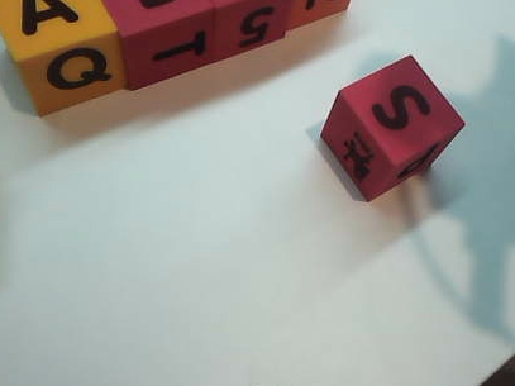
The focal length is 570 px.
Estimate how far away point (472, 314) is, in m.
0.32
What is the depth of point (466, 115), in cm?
37.1
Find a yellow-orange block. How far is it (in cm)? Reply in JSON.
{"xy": [53, 22], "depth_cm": 28.2}
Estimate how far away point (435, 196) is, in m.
0.34
